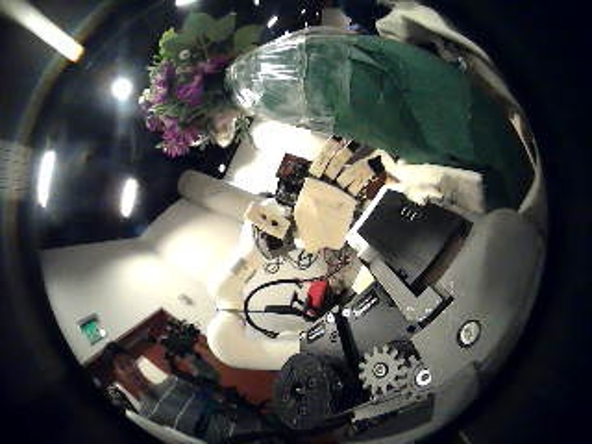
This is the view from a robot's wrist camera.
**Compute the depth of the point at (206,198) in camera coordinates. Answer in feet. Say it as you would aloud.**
ten feet

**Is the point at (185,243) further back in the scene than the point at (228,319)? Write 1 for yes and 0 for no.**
1

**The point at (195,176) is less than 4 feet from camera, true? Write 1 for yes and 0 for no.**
0

